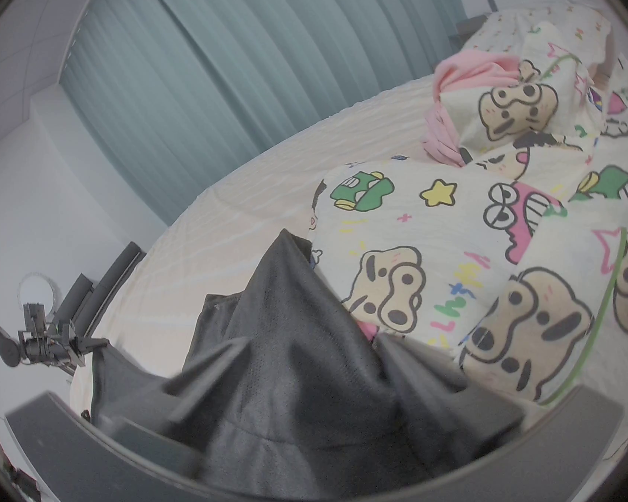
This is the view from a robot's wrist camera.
**If you measured straight from the point at [180, 276] to the point at [459, 272] with a ruler, what would you get in inches? Digits only.**
16.2

**Check if the point at [459, 272] is closer to camera than the point at [228, 150]. Yes or no?**
Yes.

**Is the point at [339, 287] less than 3 inches from the camera? Yes or no?**
No.

**Can you measure the point at [322, 258] to the point at [339, 287] in inches? Digits only.**
1.0

**what is distance between the point at [200, 138] and the point at [228, 150]
Measure in inches. Digits only.**
10.4

**What is the depth separation between the point at [322, 258] and the point at [200, 138], the farther of the two in inches? Digits only.**
43.6

**Estimate depth: the point at [180, 276]. Measure in inches. Digits only.**
12.8

**please estimate depth for the point at [171, 200]
Measure in inches. Digits only.**
69.0

